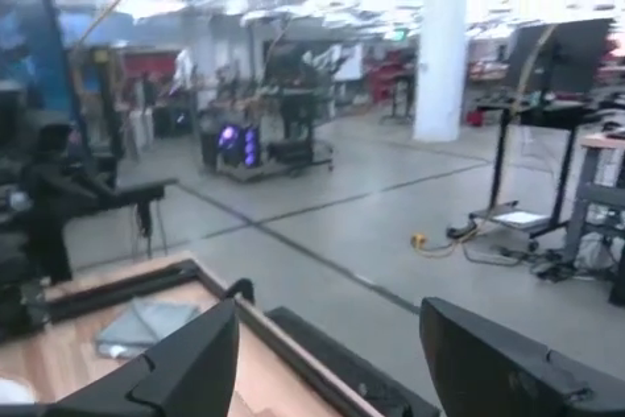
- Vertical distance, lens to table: 459 millimeters
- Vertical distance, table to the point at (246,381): 0 millimeters
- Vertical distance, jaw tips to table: 397 millimeters
